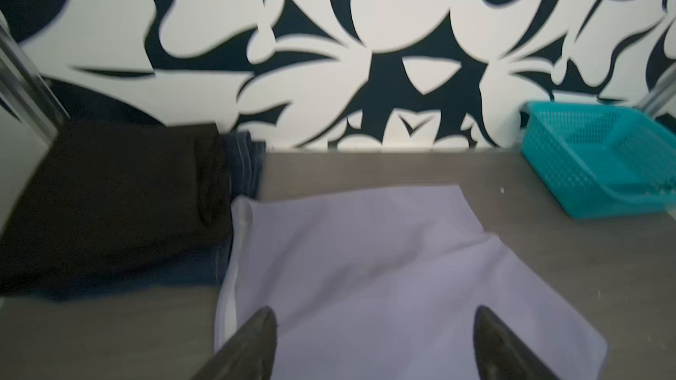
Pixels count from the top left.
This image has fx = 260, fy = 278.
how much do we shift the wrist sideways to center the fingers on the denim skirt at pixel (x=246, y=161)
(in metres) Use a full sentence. The left/right displacement of the denim skirt at pixel (x=246, y=161) relative to the tool tip is 0.191 metres to the left.
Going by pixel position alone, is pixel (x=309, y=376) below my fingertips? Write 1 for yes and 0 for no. 1.
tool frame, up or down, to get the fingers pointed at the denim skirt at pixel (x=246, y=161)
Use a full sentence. In the tool frame, the vertical direction toward the denim skirt at pixel (x=246, y=161) is down.
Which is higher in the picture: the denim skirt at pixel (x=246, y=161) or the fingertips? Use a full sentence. In the picture, the denim skirt at pixel (x=246, y=161) appears higher than the fingertips.
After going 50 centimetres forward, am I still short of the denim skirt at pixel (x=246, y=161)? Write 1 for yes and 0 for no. 0
